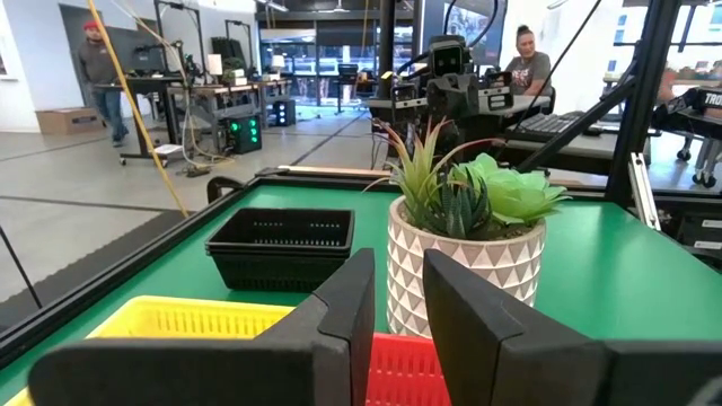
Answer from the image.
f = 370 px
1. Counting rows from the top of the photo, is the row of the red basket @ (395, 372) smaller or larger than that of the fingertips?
larger
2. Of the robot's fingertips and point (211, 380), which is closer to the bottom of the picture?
point (211, 380)
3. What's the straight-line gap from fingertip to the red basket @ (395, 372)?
164 millimeters
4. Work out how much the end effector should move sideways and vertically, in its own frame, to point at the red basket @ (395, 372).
11 millimeters right, 133 millimeters down
